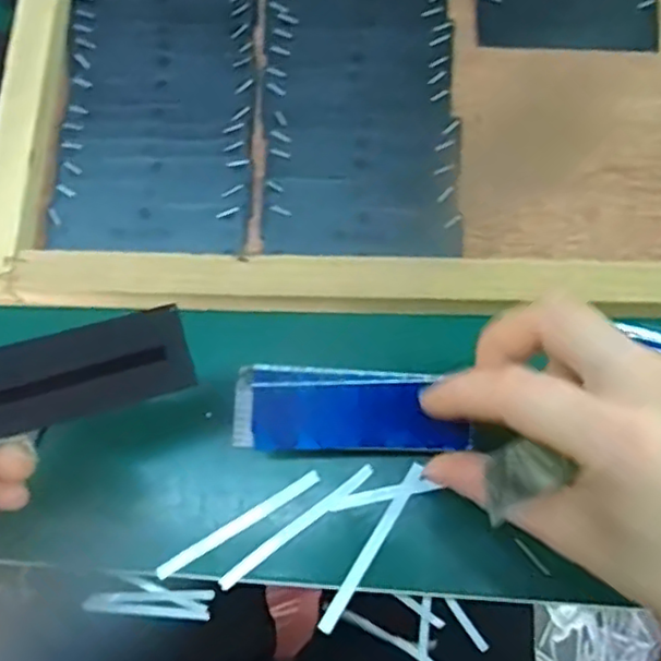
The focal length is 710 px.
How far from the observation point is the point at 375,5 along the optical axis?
1.196 ft

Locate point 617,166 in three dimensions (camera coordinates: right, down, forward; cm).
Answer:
(13.9, -7.9, 34.1)

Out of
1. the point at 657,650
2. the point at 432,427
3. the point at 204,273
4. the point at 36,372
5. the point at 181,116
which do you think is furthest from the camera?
the point at 657,650

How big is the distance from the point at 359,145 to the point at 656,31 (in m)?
0.167

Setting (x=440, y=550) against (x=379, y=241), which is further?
(x=379, y=241)

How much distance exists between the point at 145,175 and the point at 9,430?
5.91 inches

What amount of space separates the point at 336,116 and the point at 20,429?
0.682 feet

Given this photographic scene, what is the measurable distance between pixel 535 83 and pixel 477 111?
3.5cm

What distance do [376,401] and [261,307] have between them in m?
0.075

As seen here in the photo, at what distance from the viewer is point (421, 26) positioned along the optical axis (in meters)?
0.360

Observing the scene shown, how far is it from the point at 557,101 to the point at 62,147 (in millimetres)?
245

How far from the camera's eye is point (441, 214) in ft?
1.091

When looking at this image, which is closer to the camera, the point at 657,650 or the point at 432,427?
the point at 432,427

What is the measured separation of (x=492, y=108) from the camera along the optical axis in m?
0.352

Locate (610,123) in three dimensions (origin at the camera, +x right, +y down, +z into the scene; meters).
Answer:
(0.138, -0.102, 0.349)

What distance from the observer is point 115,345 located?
237 millimetres

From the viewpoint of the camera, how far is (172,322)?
0.238m

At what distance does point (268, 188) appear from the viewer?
1.101 feet

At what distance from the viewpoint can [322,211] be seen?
0.332 m

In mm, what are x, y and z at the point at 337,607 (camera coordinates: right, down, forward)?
(3, 113, 288)

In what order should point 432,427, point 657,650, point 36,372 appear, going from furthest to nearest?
point 657,650 → point 432,427 → point 36,372

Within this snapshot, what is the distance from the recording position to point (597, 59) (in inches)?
14.21

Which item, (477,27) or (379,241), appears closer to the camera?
(379,241)
